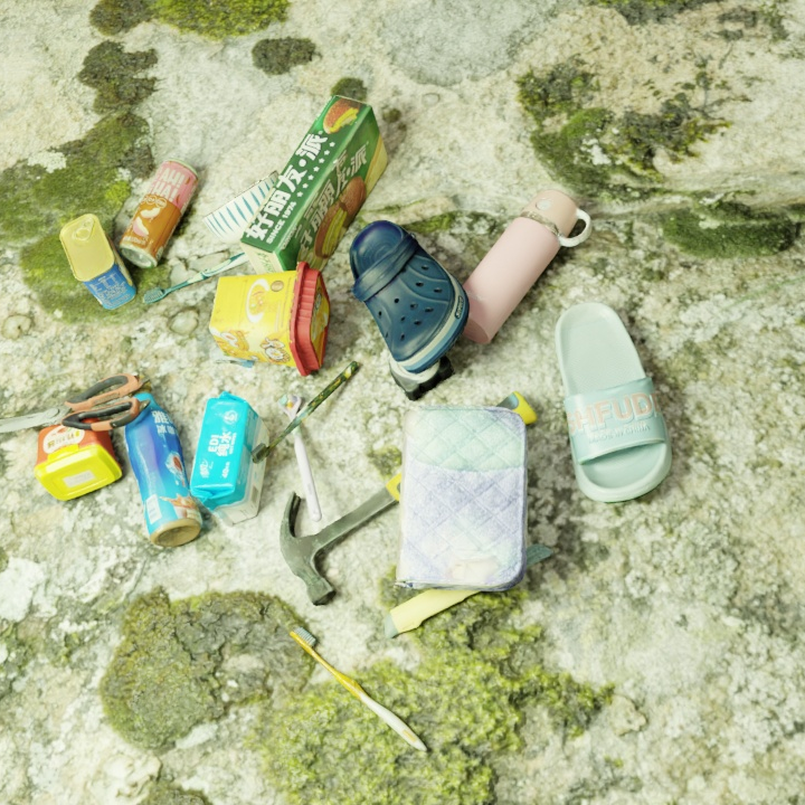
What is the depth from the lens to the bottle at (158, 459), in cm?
122.6
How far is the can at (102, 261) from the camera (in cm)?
136.0
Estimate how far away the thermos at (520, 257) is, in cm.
120.3
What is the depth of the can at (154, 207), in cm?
138.6
